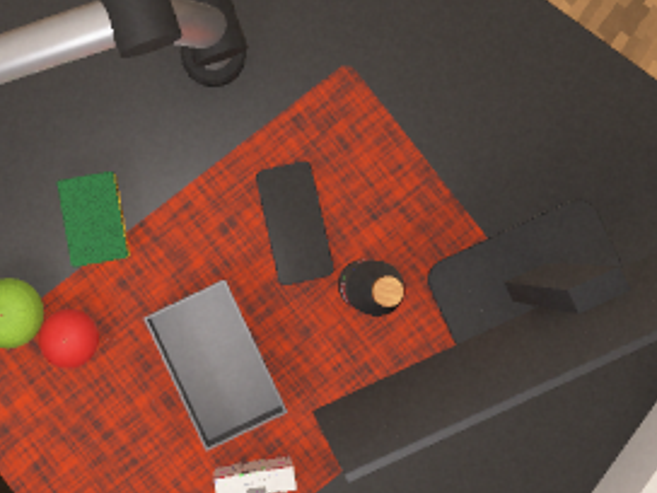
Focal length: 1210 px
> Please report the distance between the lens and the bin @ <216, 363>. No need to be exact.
around 1.4 metres
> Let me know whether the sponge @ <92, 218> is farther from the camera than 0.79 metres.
yes
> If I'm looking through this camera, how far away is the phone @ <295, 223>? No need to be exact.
around 1.4 metres
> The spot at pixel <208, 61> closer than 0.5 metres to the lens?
no
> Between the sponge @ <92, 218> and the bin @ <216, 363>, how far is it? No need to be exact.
around 0.2 metres
